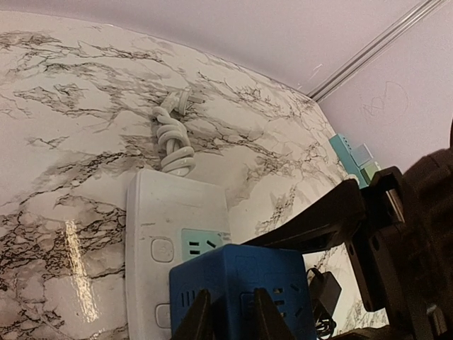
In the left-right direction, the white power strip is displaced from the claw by 46mm left.
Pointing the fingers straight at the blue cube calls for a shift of 1mm left and 10mm up.
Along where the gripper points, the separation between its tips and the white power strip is 78mm.
